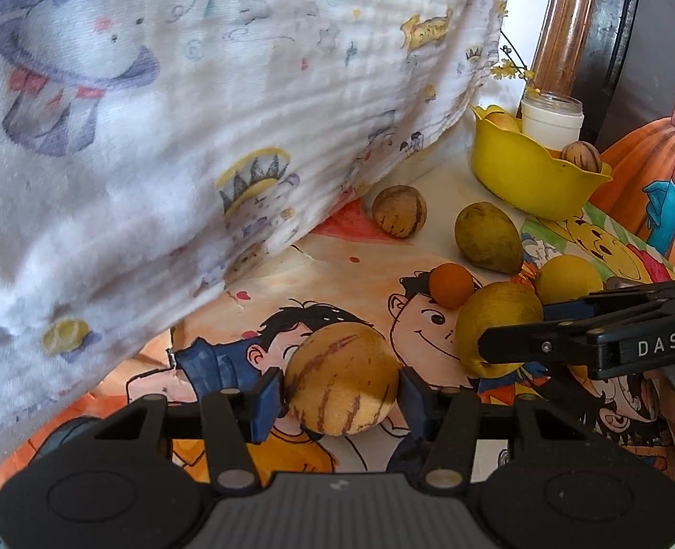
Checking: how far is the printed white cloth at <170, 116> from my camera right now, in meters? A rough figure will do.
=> 0.08m
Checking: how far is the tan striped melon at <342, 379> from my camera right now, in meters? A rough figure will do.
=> 0.13m
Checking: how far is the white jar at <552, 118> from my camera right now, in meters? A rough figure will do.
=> 0.33m
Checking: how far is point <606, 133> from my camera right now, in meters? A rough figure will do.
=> 0.57m
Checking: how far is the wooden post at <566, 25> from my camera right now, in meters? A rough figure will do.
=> 0.37m
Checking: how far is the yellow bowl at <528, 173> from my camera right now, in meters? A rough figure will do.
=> 0.36m
